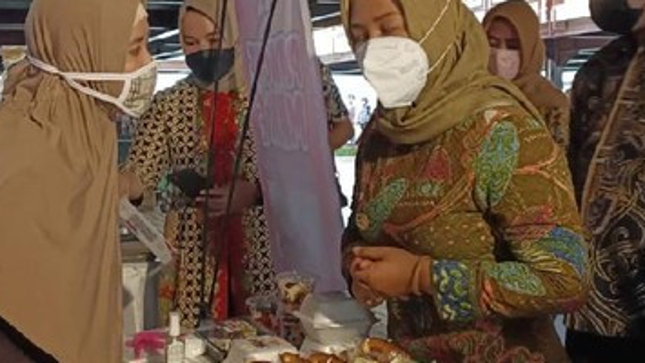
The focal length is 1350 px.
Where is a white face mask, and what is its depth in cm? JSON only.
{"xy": [128, 80], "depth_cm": 198.3}
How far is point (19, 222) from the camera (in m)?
1.74
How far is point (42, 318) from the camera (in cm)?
174.2
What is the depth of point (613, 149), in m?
2.35
